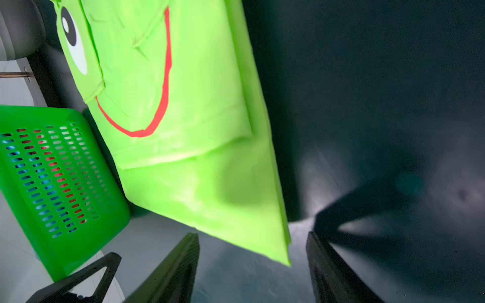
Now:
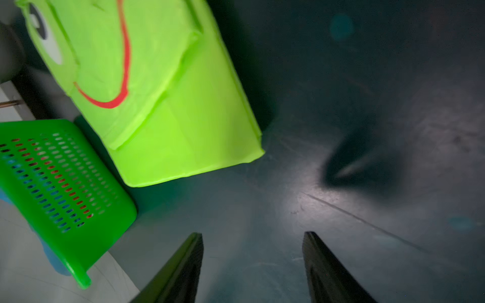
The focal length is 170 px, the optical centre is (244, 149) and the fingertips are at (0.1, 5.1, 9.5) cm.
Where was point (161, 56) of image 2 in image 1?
[200, 131]
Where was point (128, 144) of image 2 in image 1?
[139, 170]
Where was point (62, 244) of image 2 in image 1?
[49, 250]
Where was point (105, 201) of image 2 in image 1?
[102, 206]
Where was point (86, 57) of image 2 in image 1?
[114, 86]
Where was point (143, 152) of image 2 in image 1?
[153, 184]
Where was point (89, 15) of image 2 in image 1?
[129, 56]
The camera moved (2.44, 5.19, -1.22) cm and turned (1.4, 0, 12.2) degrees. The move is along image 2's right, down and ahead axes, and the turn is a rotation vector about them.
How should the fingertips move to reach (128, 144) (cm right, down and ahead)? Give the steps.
Same point in image 1: (139, 170)
Lens distortion: small
Corrected for the turn = (139, 170) rotated by (-1.4, 0, -12.2) degrees = (146, 196)
Disparity in y = 196 - 144 = 52 px
Pixels from centre = 196 - 149 = 47 px
Depth = (focal length * move down - pixels from centre * move ahead) / disparity = (170 * 5.19 - 47 * (-1.22)) / 52 = (882.3 - (-57.34)) / 52 = 939.64 / 52 = 18.1 cm
Right of the camera = (x - centre x) * depth / focal length = (128 - 244) * 18.1 / 170 = -12.4 cm
Down from the camera = (y - centre y) * depth / focal length = (144 - 149) * 18.1 / 170 = -0.5 cm
From the fingertips = (right, down, depth) - fingertips = (-12.4, -0.5, 18.1) - (0.1, 5.1, 9.5) = (-12.5, -5.6, 8.6) cm
Between the fingers? no
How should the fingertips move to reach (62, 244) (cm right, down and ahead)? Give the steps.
Same point in image 1: (49, 250)
Lens distortion: small
Corrected for the turn = (49, 250) rotated by (-1.4, 0, -12.2) degrees = (72, 296)
Disparity in y = 296 - 244 = 52 px
Pixels from centre = 296 - 149 = 147 px
Depth = (focal length * move down - pixels from centre * move ahead) / disparity = (170 * 5.19 - 147 * (-1.22)) / 52 = (882.3 - (-179.34)) / 52 = 1061.64 / 52 = 20.4 cm
Right of the camera ~ -22.0 cm
Down from the camera ~ 10.6 cm
From the fingertips = (right, down, depth) - fingertips = (-22.0, 10.6, 20.4) - (0.1, 5.1, 9.5) = (-22.1, 5.5, 10.9) cm
Between the fingers? no
